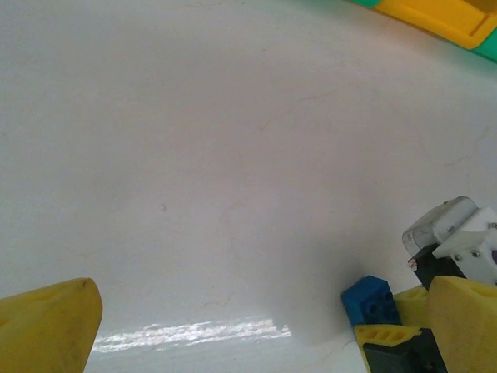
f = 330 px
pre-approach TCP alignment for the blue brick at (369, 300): 8 cm right, 12 cm down
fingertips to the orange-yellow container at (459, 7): 16 cm right, 8 cm up, 22 cm forward
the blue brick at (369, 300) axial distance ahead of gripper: 11 cm
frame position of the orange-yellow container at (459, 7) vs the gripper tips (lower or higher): higher
